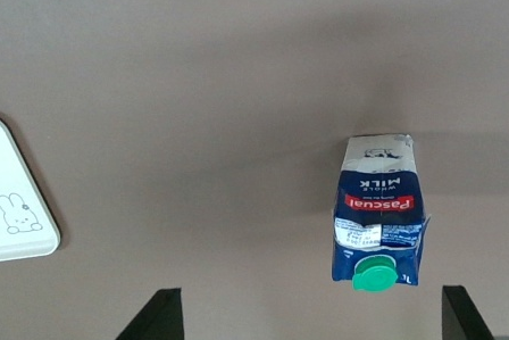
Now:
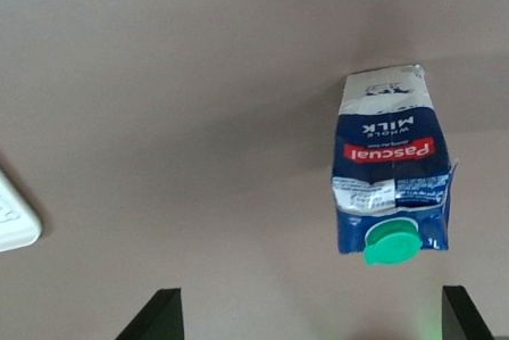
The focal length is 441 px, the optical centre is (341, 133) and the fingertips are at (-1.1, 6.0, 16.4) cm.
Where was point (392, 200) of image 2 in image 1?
[378, 240]
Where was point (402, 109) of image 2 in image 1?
[392, 171]
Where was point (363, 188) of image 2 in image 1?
[357, 228]
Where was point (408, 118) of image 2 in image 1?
[396, 179]
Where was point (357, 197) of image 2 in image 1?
[352, 235]
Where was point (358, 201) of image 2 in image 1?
[352, 238]
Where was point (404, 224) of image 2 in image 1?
[385, 260]
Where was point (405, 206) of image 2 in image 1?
[387, 245]
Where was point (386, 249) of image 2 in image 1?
[370, 278]
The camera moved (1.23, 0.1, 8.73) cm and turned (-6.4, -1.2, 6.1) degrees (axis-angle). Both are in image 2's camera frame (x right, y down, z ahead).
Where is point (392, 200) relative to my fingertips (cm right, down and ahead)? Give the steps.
In image 1: (378, 240)
Lens distortion: small
Corrected for the turn = (378, 240) rotated by (6.4, 1.2, -6.1) degrees = (395, 184)
Disparity in y = 184 − 200 = -16 px
Pixels from centre = 184 − 133 = 51 px
Depth = (focal length × move down − pixels from centre × move ahead) / disparity = (441 × 0.1 − 51 × 8.73) / (-16) = (44.1 − 445.23) / (-16) = -401.13 / (-16) = 25.1 cm
Right of the camera = (x − centre x) × depth / focal length = (392 − 341) × 25.1 / 441 = 2.9 cm
Down from the camera = (y − centre y) × depth / focal length = (200 − 133) × 25.1 / 441 = 3.8 cm
From the fingertips = (right, down, depth) − fingertips = (2.9, 3.8, 25.1) − (-1.1, 6.0, 16.4) = (4.0, -2.2, 8.7) cm
If I closed now, would that point be between the fingertips? no
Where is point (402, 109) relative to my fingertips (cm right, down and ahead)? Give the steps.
In image 1: (392, 171)
Lens distortion: small
Corrected for the turn = (392, 171) rotated by (6.4, 1.2, -6.1) degrees = (402, 116)
Disparity in y = 116 − 109 = 7 px, too small to triangulate
Depth ≈ 32.7 cm
Right of the camera = (x − centre x) × depth / focal length = (402 − 341) × 32.7 / 441 = 4.5 cm
Down from the camera = (y − centre y) × depth / focal length = (109 − 133) × 32.7 / 441 = -1.8 cm
From the fingertips = (right, down, depth) − fingertips = (4.5, -1.8, 32.7) − (-1.1, 6.0, 16.4) = (5.6, -7.8, 16.3) cm
If I closed now, would that point be between the fingertips? no
